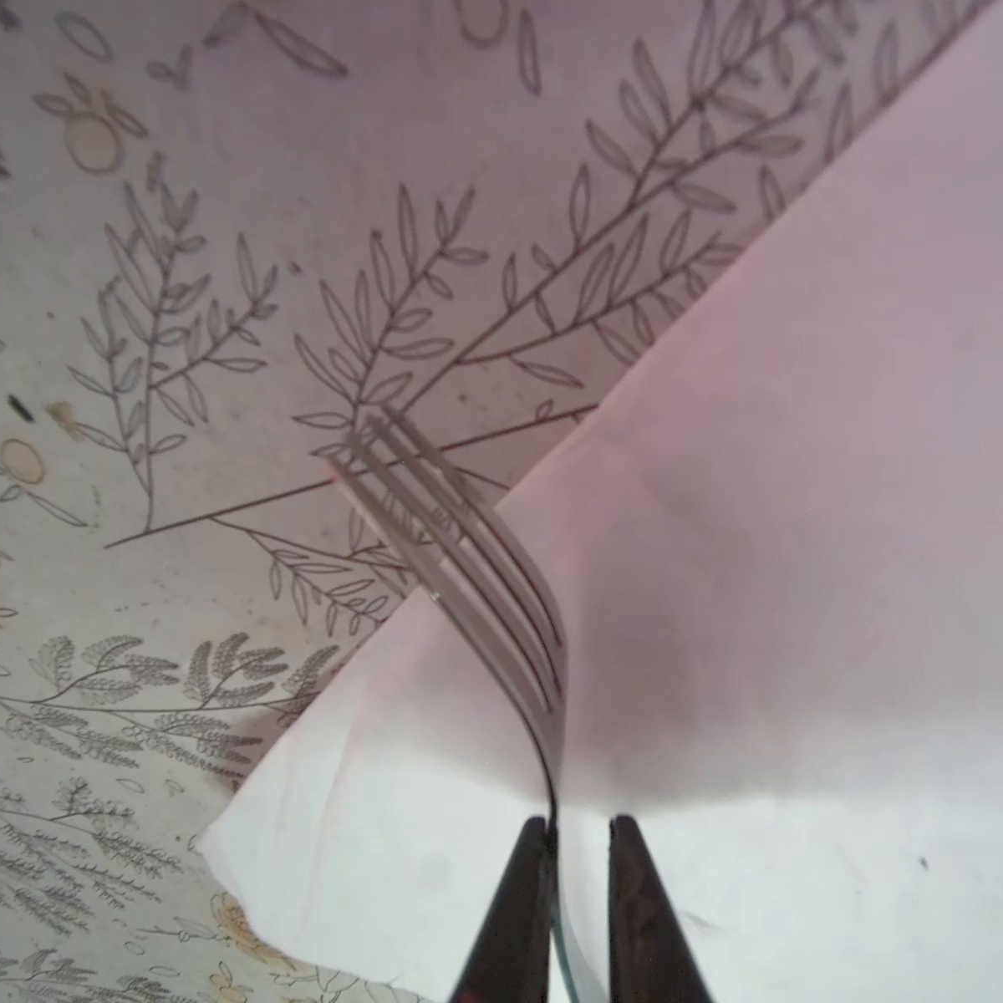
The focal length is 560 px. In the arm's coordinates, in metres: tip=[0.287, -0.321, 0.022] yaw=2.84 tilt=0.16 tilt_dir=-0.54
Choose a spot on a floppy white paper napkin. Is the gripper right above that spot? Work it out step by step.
Floppy white paper napkin: at (964, 541)
Going straight down, the gripper lands at: (585, 797)
Error right in the image ≈ 0.051 m
Error up in the image ≈ 0.052 m
Image right, in the arm's axes = (cos(yaw), sin(yaw)) = (cos(2.84), sin(2.84)) = (-0.955, 0.297)
Image up, in the arm's axes = (-sin(yaw), cos(yaw)) = (-0.297, -0.955)
Move = error right · image right + error up · image up = 0.051 · (-0.955, 0.297) + 0.052 · (-0.297, -0.955) = (-0.064, -0.035) m
New position = tip + move = (0.287, -0.321) + (-0.064, -0.035) = (0.223, -0.356) m
Distance to move = √((-0.064)² + (-0.035)²) = 0.073 m
Lined up (within 0.02 m)? 0.073 ≥ 0.02, so no
